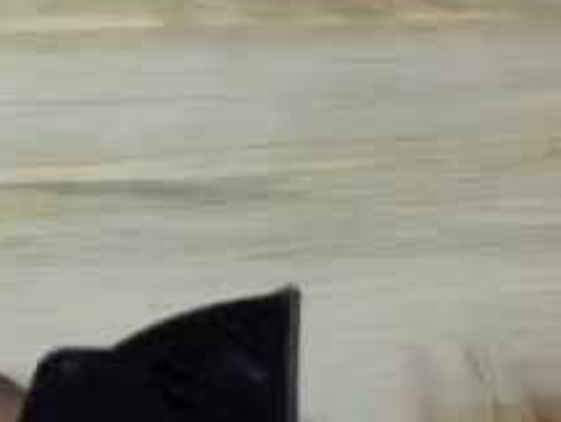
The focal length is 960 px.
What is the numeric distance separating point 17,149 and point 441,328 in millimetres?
241

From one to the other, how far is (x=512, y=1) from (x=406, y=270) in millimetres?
171

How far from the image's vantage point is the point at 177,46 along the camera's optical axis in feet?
1.751

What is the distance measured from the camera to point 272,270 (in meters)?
0.482

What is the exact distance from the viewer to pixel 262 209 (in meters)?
0.495

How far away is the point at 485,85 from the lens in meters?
0.517

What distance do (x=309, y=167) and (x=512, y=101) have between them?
11.5 cm

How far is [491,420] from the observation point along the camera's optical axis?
449 millimetres

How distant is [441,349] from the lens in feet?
1.519

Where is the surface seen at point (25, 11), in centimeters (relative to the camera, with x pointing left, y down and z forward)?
(14.3, -11.1, 54.6)

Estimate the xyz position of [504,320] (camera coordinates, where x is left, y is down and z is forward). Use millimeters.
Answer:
(-110, 54, 467)

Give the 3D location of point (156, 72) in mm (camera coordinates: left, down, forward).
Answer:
(67, -75, 529)

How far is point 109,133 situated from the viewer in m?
0.516

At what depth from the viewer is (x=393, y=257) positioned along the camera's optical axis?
48.2cm

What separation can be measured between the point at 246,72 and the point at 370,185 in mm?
95

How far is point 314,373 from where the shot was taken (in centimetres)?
46.1

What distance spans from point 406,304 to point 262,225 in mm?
84

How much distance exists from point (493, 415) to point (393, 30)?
8.51 inches
